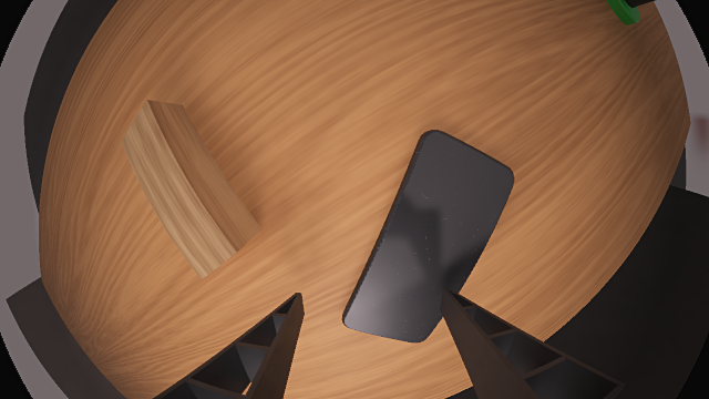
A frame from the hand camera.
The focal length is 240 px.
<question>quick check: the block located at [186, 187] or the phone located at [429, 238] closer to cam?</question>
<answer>block</answer>
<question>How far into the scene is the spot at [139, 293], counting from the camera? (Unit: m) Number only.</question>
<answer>0.167</answer>
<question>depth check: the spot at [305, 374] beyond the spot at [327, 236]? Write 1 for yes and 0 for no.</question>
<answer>1</answer>
